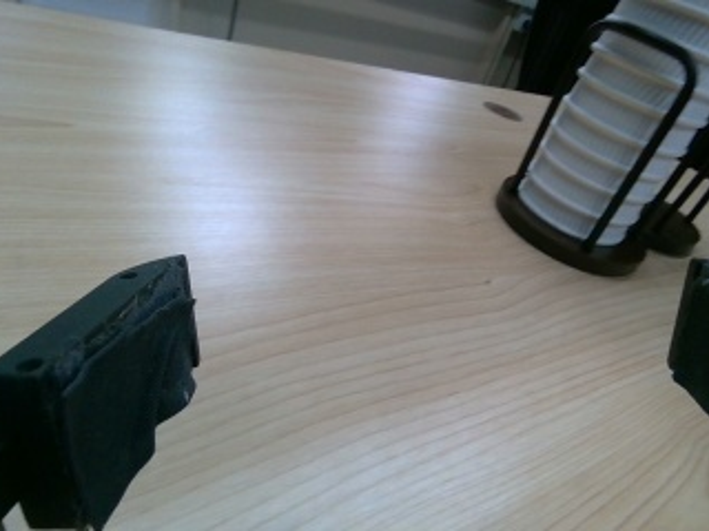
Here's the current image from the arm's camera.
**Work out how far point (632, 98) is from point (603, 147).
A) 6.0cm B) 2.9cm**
B

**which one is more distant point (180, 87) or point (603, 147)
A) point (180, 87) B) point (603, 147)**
A

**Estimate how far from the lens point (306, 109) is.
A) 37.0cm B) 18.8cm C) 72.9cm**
A

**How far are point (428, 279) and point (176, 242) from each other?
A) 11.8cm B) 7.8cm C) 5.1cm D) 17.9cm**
A

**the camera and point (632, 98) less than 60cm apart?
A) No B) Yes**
B

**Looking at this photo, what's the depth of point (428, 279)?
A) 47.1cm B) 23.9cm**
B

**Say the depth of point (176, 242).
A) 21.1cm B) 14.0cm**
A

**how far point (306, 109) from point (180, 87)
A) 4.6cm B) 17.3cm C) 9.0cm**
C

